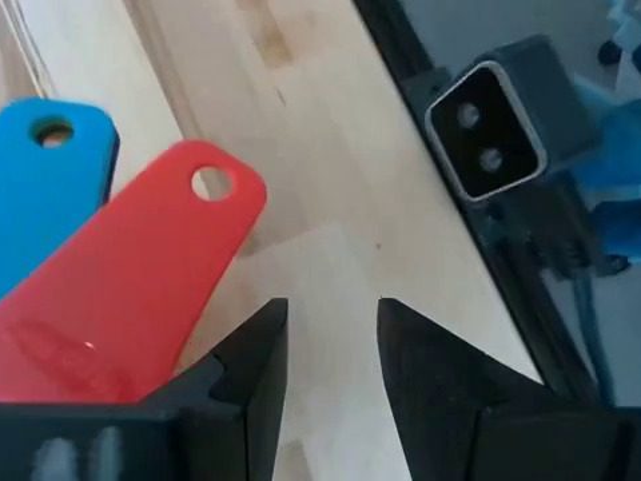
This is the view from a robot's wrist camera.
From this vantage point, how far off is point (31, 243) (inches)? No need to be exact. 4
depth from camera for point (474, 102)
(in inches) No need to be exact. 6
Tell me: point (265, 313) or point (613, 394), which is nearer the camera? point (265, 313)
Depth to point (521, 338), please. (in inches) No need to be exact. 7
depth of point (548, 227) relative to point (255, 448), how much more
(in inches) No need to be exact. 4
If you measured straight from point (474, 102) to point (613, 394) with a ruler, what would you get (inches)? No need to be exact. 5
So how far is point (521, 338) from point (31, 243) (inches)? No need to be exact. 7
